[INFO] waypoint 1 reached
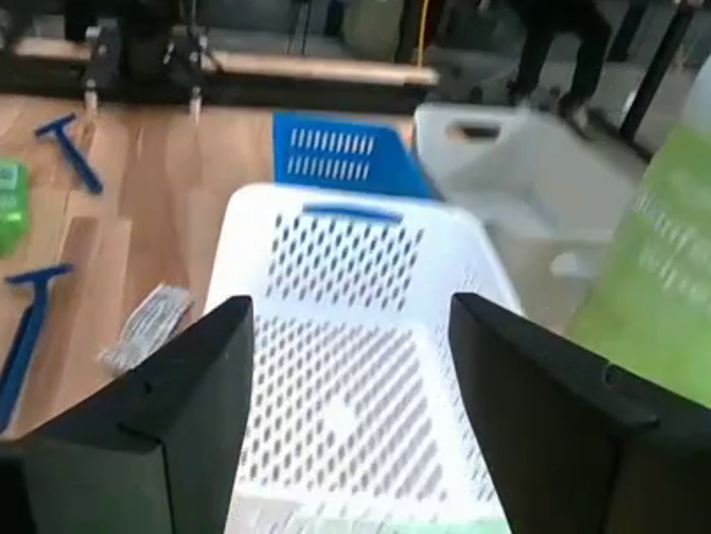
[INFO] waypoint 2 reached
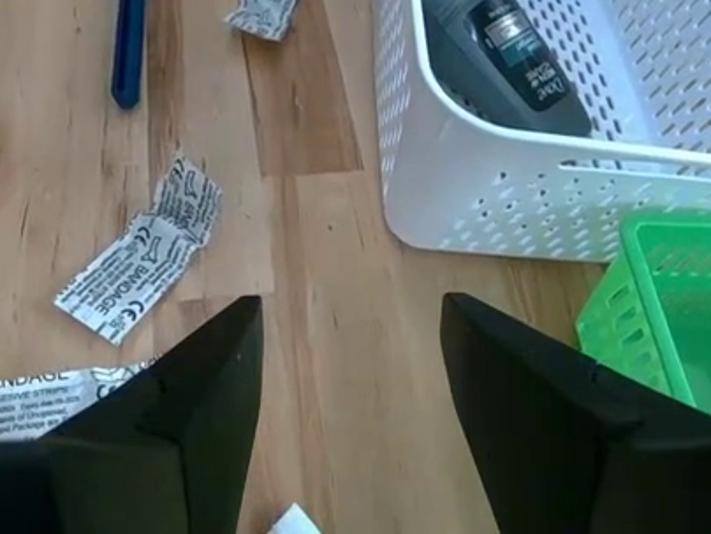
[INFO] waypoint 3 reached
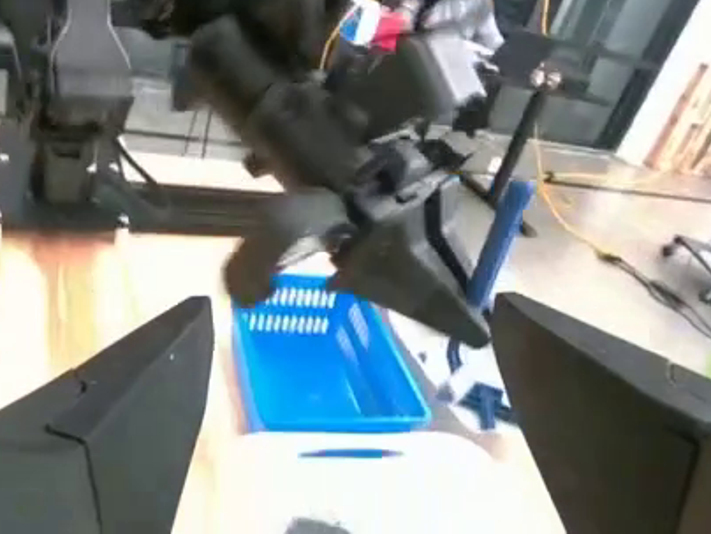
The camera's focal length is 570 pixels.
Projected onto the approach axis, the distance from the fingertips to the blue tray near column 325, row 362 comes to 29.6 cm.
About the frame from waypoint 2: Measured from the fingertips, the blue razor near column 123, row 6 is 21.3 cm away.
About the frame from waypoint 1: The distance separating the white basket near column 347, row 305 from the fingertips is 27.2 cm.
